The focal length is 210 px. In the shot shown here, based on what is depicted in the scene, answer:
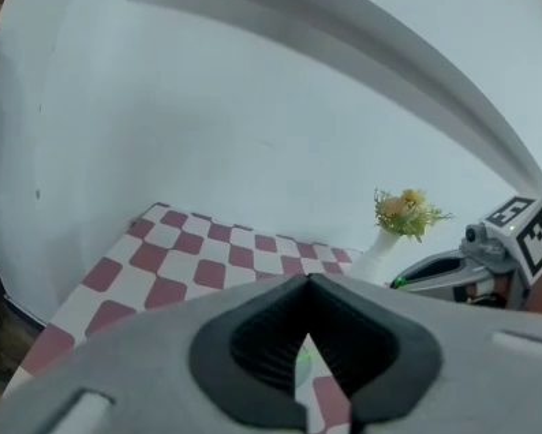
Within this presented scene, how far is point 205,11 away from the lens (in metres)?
0.41

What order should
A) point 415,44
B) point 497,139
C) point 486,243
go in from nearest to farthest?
point 486,243 → point 415,44 → point 497,139

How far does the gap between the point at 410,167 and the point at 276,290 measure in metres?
0.80

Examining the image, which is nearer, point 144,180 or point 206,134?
point 206,134

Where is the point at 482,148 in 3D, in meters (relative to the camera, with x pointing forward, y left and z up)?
(0.635, -1.007, 0.291)

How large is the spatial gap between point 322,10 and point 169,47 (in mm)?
459

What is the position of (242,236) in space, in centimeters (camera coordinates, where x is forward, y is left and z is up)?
(65.0, 8.8, -6.2)

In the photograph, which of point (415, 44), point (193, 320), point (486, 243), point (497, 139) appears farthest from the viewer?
point (497, 139)

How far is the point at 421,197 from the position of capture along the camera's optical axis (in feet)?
1.32

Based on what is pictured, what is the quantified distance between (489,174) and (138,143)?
5.096 feet

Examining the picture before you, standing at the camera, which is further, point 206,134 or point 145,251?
point 206,134

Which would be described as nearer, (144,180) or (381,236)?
(381,236)

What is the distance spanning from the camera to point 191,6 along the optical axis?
39.5 centimetres

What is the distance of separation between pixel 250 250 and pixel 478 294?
1.722 ft

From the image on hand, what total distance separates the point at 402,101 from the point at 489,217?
578 millimetres

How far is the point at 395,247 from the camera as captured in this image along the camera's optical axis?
0.47m

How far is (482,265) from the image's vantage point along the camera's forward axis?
154 millimetres

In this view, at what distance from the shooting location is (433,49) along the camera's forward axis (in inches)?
13.32

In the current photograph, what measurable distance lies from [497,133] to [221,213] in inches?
49.56

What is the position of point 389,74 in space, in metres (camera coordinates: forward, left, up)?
(0.498, -0.381, 0.464)

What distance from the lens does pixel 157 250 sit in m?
0.47

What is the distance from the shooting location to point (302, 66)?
19.30 inches

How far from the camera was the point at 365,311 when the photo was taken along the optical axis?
6.5 centimetres
